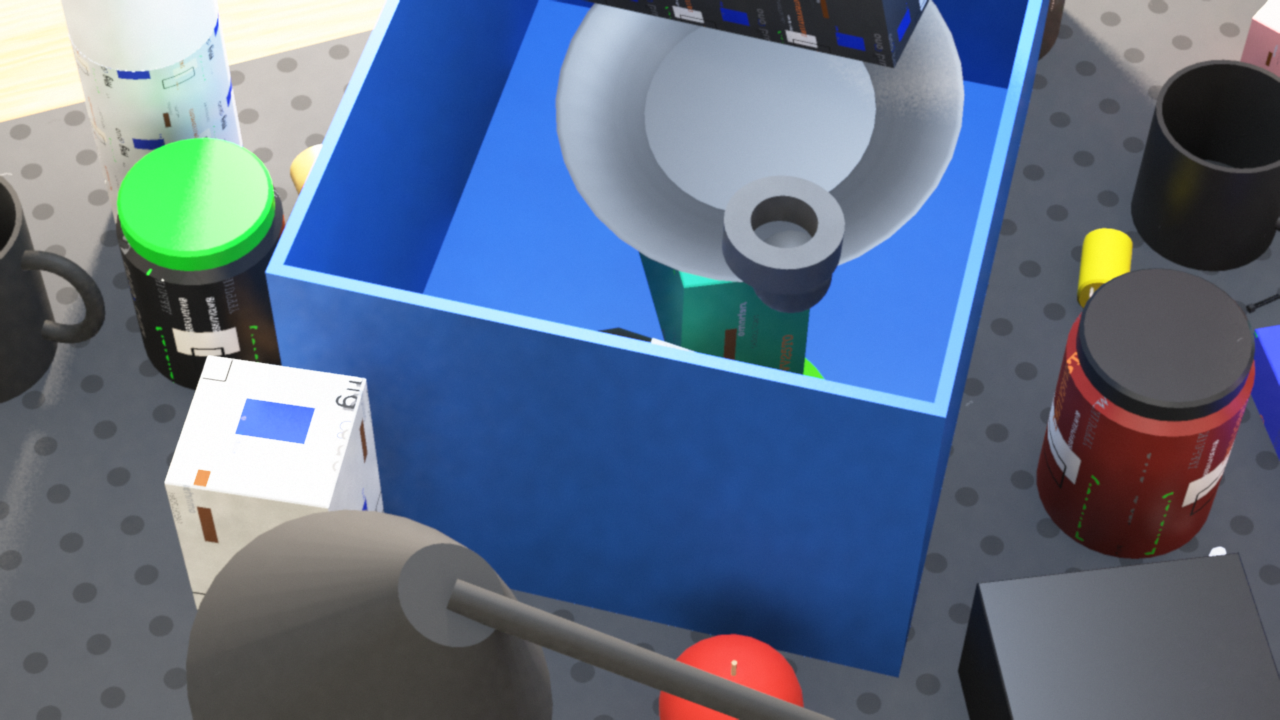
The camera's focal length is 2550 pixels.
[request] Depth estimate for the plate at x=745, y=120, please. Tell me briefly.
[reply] I'd say 130 cm.
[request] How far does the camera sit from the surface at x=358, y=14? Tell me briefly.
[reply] Looks like 254 cm.
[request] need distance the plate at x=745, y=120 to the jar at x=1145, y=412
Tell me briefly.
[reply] I'd say 26 cm.
